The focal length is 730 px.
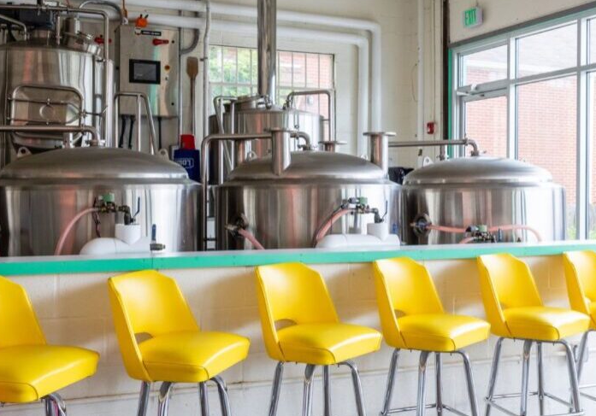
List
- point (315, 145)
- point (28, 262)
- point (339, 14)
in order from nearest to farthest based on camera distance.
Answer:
point (28, 262) < point (315, 145) < point (339, 14)

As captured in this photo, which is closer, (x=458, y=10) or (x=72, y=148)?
(x=72, y=148)

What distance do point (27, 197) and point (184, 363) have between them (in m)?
1.97

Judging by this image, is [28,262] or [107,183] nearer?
[28,262]

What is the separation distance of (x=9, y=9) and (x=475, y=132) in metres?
4.17

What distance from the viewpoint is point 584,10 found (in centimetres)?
540

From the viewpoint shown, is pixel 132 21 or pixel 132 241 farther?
pixel 132 21

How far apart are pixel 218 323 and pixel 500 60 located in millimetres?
4761

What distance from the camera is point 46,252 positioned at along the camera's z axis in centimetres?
364

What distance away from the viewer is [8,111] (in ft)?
16.6

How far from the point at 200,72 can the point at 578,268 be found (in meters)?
4.24

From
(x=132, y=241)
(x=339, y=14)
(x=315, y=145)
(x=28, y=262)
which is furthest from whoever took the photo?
(x=339, y=14)

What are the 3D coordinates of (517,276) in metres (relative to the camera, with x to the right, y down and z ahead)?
(0.92, 0.29, 3.05)

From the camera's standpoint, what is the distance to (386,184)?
13.7ft

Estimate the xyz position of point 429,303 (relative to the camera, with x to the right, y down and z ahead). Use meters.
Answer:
(0.51, 0.37, 2.81)

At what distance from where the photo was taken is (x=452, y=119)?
704cm

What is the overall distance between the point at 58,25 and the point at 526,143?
12.8 ft

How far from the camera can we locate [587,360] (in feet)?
11.1

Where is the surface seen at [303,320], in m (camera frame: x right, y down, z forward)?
(0.02, 0.40, 2.60)

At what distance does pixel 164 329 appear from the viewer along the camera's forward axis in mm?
2376

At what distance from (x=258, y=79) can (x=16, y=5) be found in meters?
1.91

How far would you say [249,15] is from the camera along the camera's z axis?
6690 mm

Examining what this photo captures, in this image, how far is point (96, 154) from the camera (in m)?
3.81
